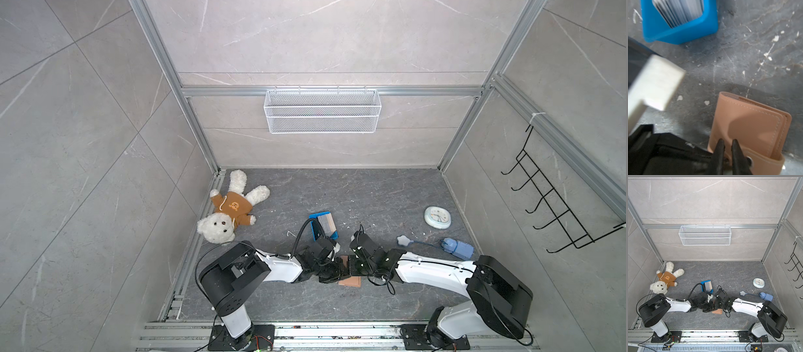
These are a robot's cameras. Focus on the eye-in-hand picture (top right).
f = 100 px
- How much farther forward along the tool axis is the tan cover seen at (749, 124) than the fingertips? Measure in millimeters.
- 13 mm
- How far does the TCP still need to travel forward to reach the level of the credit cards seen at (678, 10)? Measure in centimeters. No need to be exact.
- 8 cm
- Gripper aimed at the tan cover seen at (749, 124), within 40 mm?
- yes
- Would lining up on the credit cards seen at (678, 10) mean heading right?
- no
